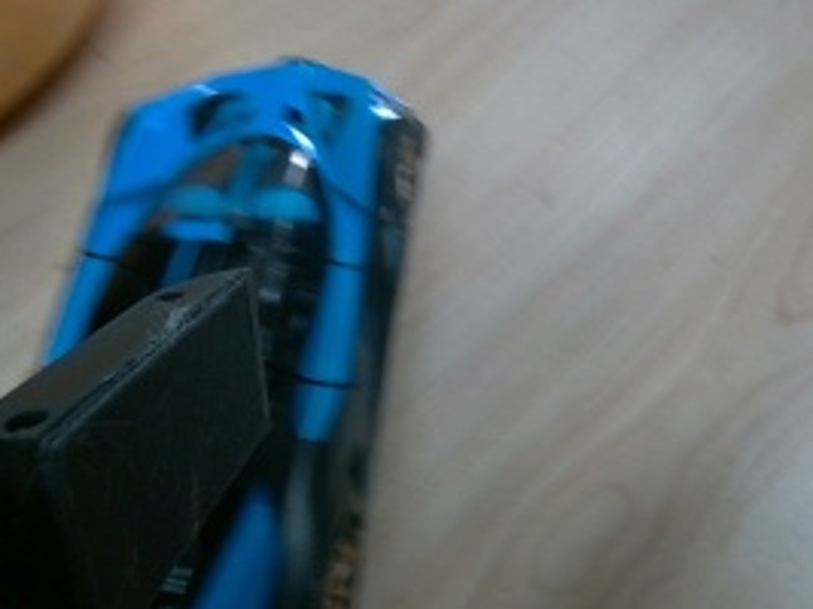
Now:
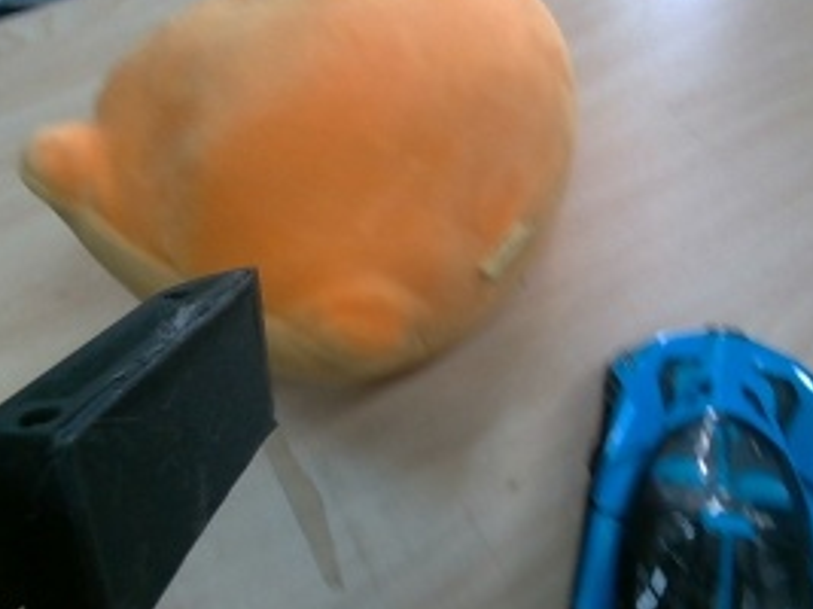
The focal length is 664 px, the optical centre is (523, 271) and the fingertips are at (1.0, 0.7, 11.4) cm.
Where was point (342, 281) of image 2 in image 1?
out of view
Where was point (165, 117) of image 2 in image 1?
out of view
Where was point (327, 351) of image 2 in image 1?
out of view
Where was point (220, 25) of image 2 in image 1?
out of view
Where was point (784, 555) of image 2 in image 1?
[290, 259]
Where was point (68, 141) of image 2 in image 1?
out of view
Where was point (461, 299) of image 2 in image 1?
out of view
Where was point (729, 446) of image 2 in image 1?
[257, 165]
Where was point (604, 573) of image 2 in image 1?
[82, 313]
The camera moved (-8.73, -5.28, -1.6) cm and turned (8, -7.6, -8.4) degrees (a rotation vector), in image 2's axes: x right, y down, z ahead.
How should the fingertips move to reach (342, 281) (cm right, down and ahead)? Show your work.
Same point in image 1: out of view, so can't triangulate
Depth ≈ 16.1 cm
Right of the camera = (x − centre x) × depth ÷ focal length = (342 − 523) × 16.1 ÷ 664 = -4.4 cm
Down from the camera = (y − centre y) × depth ÷ focal length = (281 − 271) × 16.1 ÷ 664 = 0.2 cm
Offset = (right, down, depth) − fingertips = (-4.4, 0.2, 16.1) − (1.0, 0.7, 11.4) = (-5.4, -0.5, 4.7) cm
Between the fingers? no
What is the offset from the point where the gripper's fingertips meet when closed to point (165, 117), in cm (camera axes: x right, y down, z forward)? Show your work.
Same point in image 1: out of view, so can't triangulate
Depth ≈ 16.4 cm
Right of the camera = (x − centre x) × depth ÷ focal length = (165 − 523) × 16.4 ÷ 664 = -8.8 cm
Down from the camera = (y − centre y) × depth ÷ focal length = (117 − 271) × 16.4 ÷ 664 = -3.8 cm
Offset = (right, down, depth) − fingertips = (-8.8, -3.8, 16.4) − (1.0, 0.7, 11.4) = (-9.8, -4.5, 5.0) cm
Between the fingers? no
